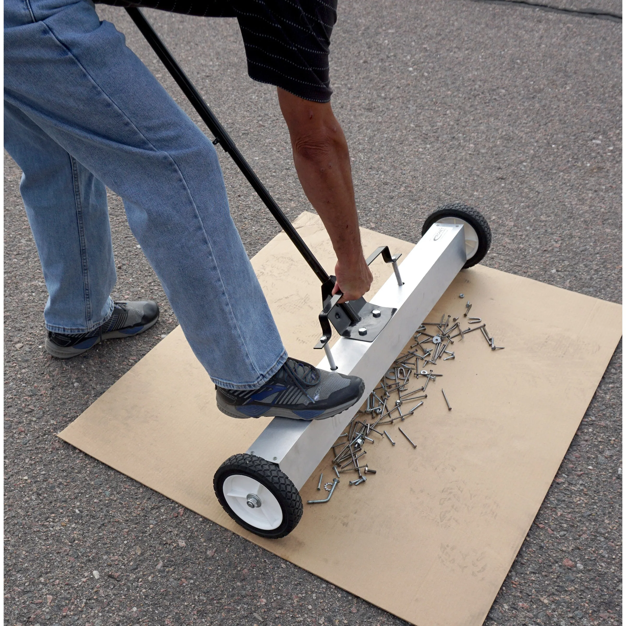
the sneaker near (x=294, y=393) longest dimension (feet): 1
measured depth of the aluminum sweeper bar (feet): 7
